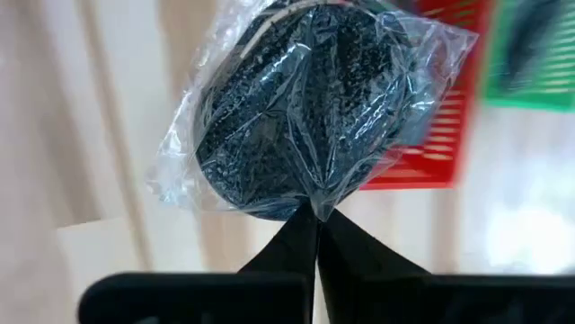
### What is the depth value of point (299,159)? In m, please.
About 0.100 metres

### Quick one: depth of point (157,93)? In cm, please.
About 18.9 centimetres

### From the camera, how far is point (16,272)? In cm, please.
About 18.5 centimetres

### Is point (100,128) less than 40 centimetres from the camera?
Yep

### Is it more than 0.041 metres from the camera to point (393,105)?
Yep

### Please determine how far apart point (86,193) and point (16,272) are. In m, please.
About 0.066 metres

